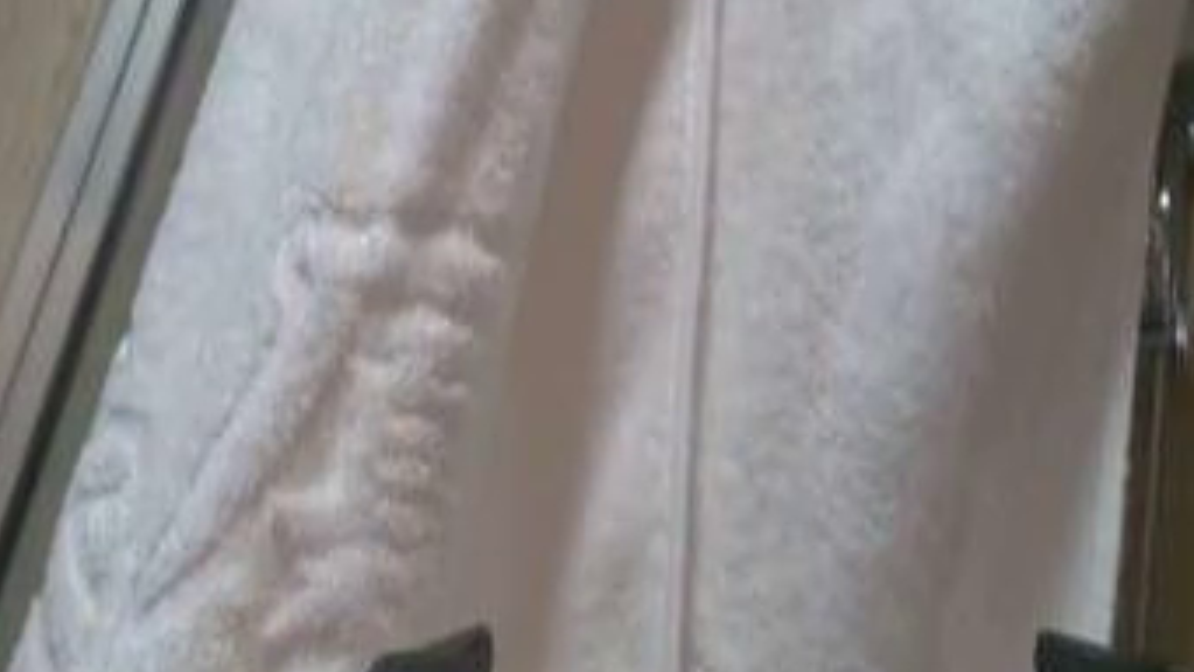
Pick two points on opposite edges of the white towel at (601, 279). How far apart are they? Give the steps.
Physical span ~ 31.5 cm
Endpoints: (190, 141), (1123, 454)
Apparent span = sqrt((1123 - 190)**2 + (454 - 141)**2) = 984 px
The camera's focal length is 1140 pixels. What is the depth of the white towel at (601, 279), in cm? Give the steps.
Depth = focal length * physical span / apparent span = 1140 * 31.5 / 984 = 36.5 cm
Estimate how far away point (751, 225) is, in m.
0.343
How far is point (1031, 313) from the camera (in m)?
0.328
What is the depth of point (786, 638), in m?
0.306
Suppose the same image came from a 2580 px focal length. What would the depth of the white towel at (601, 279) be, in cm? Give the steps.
Depth = focal length * physical span / apparent span = 2580 * 31.5 / 984 = 82.6 cm
